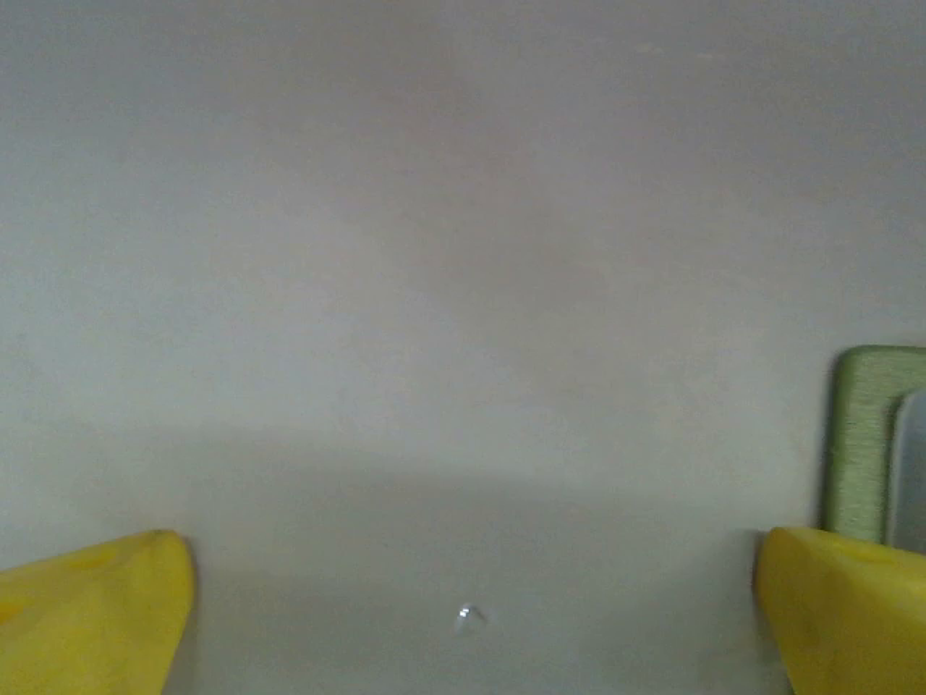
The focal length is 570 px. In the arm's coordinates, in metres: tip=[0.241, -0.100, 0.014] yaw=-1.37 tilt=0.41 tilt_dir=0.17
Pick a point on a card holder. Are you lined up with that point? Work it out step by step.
Card holder: at (858, 449)
Where the gripper would land: (473, 555)
Gap right in the picture ≈ 0.064 m
Gap up in the picture ≈ 0.017 m
Picture right, in the arm's axes = (cos(yaw), sin(yaw)) = (cos(-1.37), sin(-1.37)) = (0.199, -0.980)
Picture up, in the arm's axes = (-sin(yaw), cos(yaw)) = (0.980, 0.199)
Move = gap right × picture right + gap up × picture up = 0.064 × (0.199, -0.980) + 0.017 × (0.980, 0.199) = (0.029, -0.059) m
New position = tip + move = (0.241, -0.100) + (0.029, -0.059) = (0.270, -0.159) m
Length of the move = √(0.029² + (-0.059)²) = 0.066 m
Lined up (within 0.02 m)? 0.066 ≥ 0.02, so no
